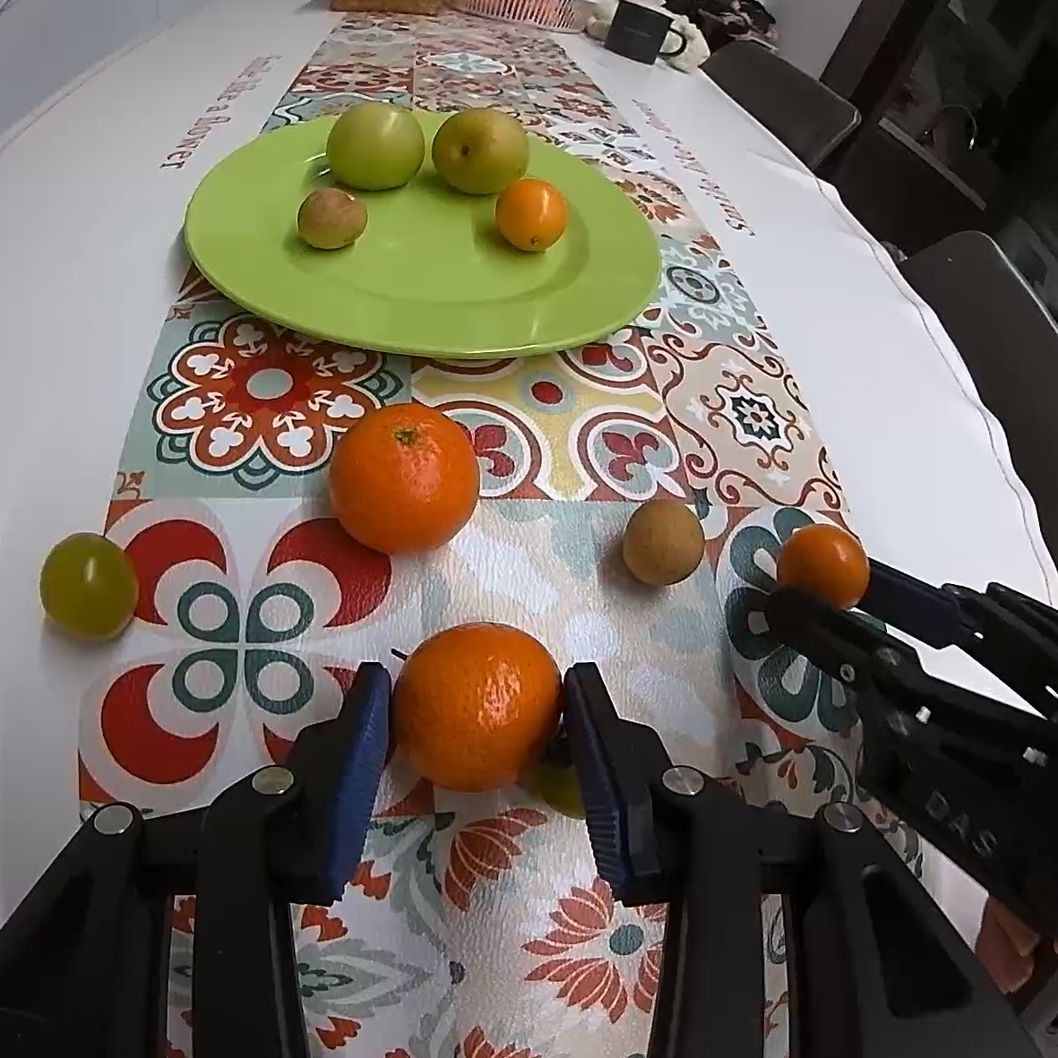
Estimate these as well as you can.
Query: For an observer opposite the camera and looking at it, does the large orange seen at 405,466 appear to the left of the brown fruit seen at 664,538?
Result: no
Query: If this photo were mirrored horizontally, which would appear on the right, the brown fruit seen at 664,538 or the patterned runner seen at 475,959?
Result: the patterned runner
